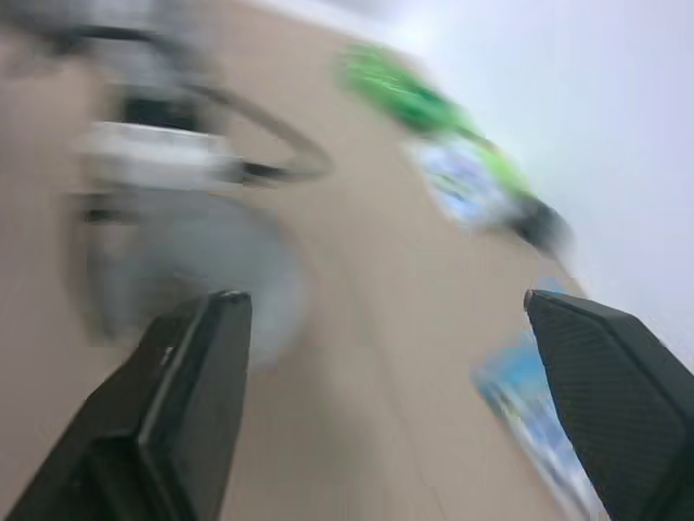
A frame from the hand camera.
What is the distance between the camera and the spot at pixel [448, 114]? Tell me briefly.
The camera sees the spot at pixel [448, 114] at a depth of 65.2 cm.

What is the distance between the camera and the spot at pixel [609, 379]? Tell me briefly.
The camera sees the spot at pixel [609, 379] at a depth of 7.1 cm.

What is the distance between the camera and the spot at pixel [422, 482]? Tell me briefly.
The camera sees the spot at pixel [422, 482] at a depth of 30.3 cm.

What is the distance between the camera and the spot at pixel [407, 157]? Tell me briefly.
The camera sees the spot at pixel [407, 157] at a depth of 59.3 cm.

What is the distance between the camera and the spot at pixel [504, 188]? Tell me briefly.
The camera sees the spot at pixel [504, 188] at a depth of 64.6 cm.

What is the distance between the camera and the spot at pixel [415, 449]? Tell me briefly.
The camera sees the spot at pixel [415, 449] at a depth of 31.7 cm.

